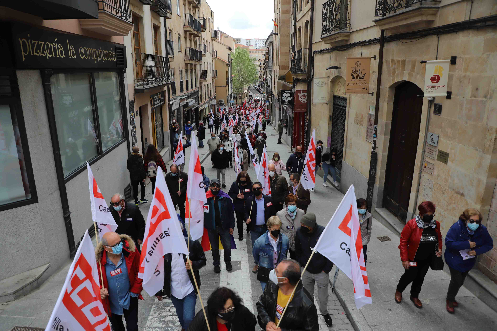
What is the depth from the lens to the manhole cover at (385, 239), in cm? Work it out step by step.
Opposite edges: (377, 237), (391, 240)
Actual size across the line of sight ~ 34.6 cm
Apparent size = sqrt((391 - 377)**2 + (240 - 237)**2) = 14 px
Focal length ~ 340 px
Depth = focal length * actual size / apparent size = 340 * 34.6 / 14 = 840.3 cm
